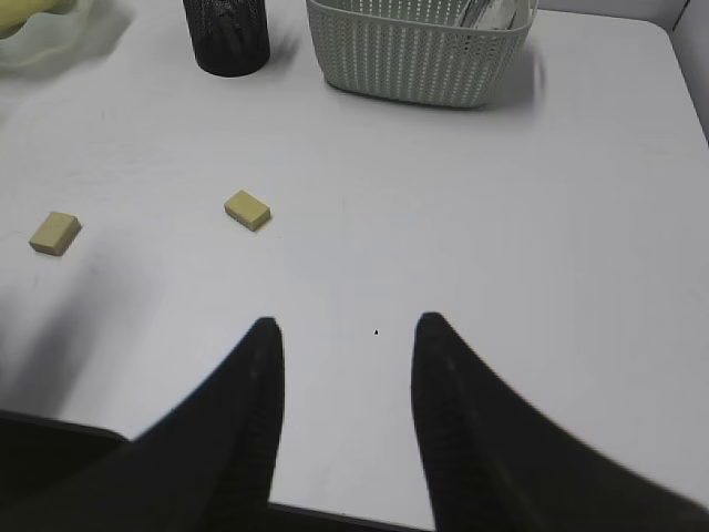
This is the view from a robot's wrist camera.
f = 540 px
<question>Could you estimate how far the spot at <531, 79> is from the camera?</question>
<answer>53.9 centimetres</answer>
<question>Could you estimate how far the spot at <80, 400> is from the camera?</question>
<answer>33.4 centimetres</answer>
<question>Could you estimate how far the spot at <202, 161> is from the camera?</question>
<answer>46.0 centimetres</answer>
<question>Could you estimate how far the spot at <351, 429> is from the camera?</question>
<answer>32.6 centimetres</answer>
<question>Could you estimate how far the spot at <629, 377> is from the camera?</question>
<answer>35.0 centimetres</answer>
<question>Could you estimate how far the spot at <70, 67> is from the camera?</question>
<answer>53.6 centimetres</answer>
